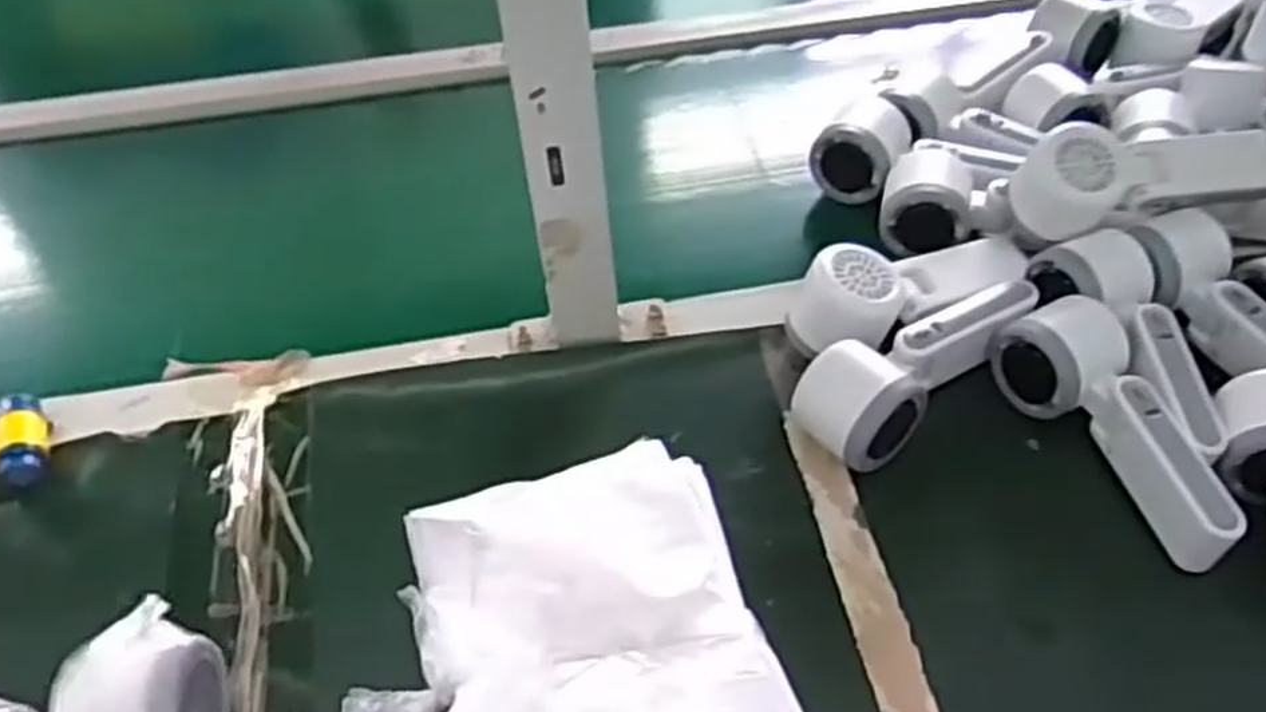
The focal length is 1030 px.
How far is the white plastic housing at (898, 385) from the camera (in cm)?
58.1
